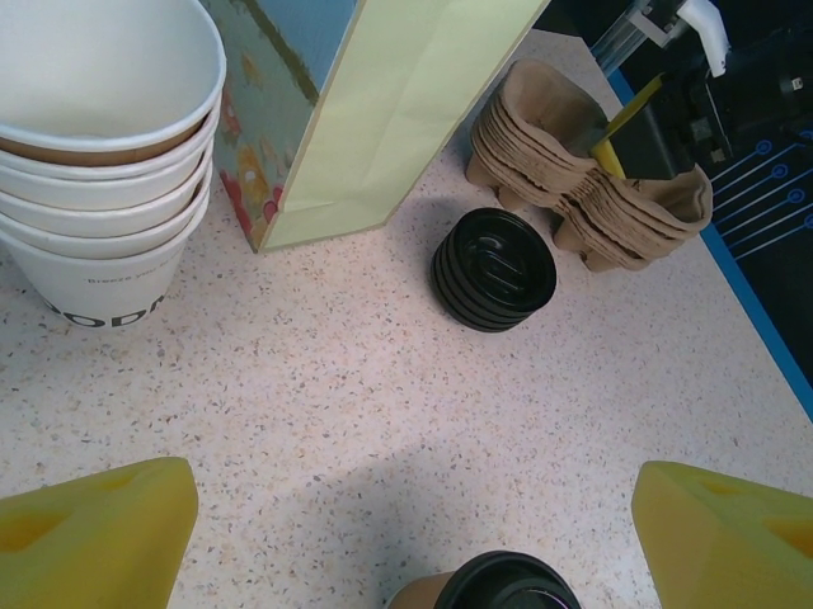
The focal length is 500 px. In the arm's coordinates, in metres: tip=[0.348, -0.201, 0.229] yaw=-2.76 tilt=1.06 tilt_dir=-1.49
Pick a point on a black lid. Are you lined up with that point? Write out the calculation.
Black lid: pixel (501, 580)
Where the gripper would land if it went straight down: (226, 542)
Gap right in the picture: about 0.104 m
Gap up in the picture: about -0.016 m
Picture right, in the arm's axes = (cos(yaw), sin(yaw)) = (cos(-2.76), sin(-2.76)) = (-0.928, -0.372)
Picture up, in the arm's axes = (-sin(yaw), cos(yaw)) = (0.372, -0.928)
Move = gap right * picture right + gap up * picture up = 0.104 * (-0.928, -0.372) + (-0.016) * (0.372, -0.928) = (-0.102, -0.024) m
New position = tip + move = (0.348, -0.201) + (-0.102, -0.024) = (0.246, -0.225) m
Distance to move = sqrt((-0.102)^2 + (-0.024)^2) = 0.105 m
Lined up (within 0.02 m)? 0.105 >= 0.02, so no
